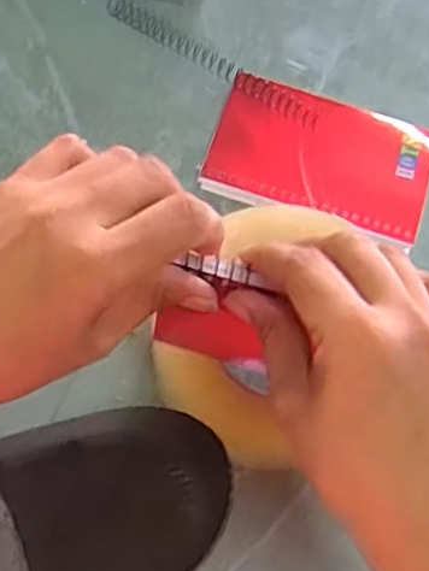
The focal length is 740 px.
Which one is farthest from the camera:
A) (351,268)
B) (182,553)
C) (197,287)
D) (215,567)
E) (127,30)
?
(127,30)

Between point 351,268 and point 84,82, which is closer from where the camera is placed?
point 351,268

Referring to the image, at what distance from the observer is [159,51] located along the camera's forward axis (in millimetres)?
481

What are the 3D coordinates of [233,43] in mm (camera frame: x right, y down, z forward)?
(12, -160, 488)

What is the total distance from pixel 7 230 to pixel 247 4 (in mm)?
320

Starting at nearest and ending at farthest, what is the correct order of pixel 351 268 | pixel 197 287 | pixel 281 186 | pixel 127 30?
1. pixel 351 268
2. pixel 197 287
3. pixel 281 186
4. pixel 127 30

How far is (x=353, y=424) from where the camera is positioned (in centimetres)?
23.7

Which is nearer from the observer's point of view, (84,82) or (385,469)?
(385,469)

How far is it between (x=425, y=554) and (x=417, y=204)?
9.65 inches

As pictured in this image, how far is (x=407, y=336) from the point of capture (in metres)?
0.237

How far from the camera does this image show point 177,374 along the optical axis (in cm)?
36.2

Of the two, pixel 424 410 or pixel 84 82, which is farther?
pixel 84 82

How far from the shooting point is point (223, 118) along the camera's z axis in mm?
457

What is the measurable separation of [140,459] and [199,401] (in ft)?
0.142

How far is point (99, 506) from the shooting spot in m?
0.334

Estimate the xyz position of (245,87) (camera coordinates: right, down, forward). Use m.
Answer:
(0.019, -0.124, 0.459)

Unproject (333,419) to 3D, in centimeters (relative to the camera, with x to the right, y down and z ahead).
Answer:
(3.9, 4.4, 24.1)

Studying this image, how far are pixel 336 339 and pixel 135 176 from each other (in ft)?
0.291

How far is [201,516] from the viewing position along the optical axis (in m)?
0.329

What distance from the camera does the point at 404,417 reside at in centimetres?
23.5

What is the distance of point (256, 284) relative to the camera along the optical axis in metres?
0.285

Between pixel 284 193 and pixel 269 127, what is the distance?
0.044 metres

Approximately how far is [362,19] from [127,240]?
1.098 ft
